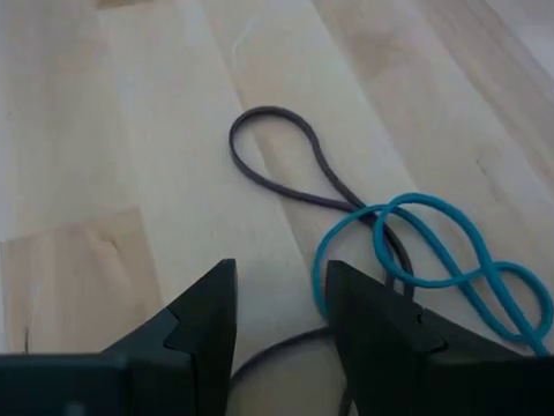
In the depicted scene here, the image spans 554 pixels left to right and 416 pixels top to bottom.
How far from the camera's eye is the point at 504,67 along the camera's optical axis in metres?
0.158

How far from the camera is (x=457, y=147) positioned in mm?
139

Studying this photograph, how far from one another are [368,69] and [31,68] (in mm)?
129

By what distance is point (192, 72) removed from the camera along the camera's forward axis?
141mm

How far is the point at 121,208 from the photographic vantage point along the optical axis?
0.379 feet

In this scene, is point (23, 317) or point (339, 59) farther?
point (339, 59)

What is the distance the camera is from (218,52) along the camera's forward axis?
0.146 meters

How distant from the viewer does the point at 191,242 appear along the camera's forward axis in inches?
4.48

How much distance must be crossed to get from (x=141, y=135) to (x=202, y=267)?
0.052 metres

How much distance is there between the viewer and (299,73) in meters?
0.146

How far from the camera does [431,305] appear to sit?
0.375ft

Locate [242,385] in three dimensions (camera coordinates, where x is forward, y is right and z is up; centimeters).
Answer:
(9.9, -0.9, -4.8)

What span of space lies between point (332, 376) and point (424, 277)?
0.135 ft

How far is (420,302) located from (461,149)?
0.060 meters

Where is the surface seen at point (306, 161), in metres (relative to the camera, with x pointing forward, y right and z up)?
(0.130, 0.010, 0.016)

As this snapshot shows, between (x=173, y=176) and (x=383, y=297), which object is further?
(x=173, y=176)

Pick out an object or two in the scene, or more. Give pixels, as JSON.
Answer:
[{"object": "teal band", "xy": [442, 260]}, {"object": "brown band", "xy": [275, 151]}]

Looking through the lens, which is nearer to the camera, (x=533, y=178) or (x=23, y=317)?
(x=23, y=317)
